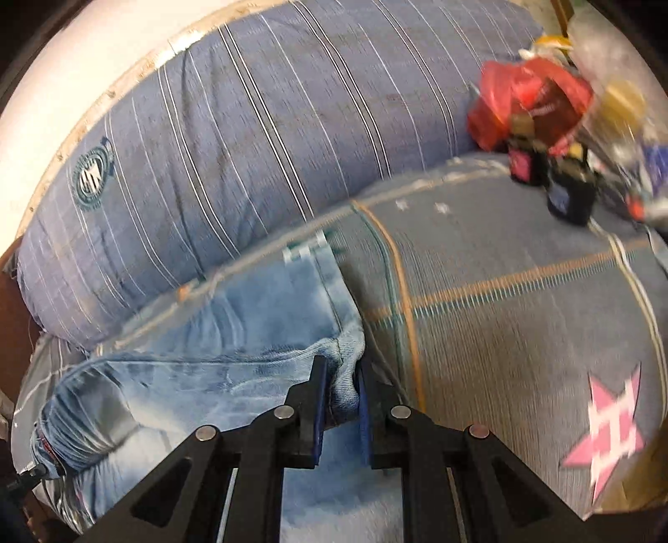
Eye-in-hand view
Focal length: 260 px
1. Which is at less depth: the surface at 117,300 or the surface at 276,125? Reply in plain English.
the surface at 276,125
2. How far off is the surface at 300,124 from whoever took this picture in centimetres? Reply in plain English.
It's roughly 35.1 cm from the lens.
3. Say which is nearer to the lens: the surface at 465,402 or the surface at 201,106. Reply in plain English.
The surface at 465,402 is nearer.
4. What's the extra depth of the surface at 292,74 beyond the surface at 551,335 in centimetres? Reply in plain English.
18.1 cm behind.
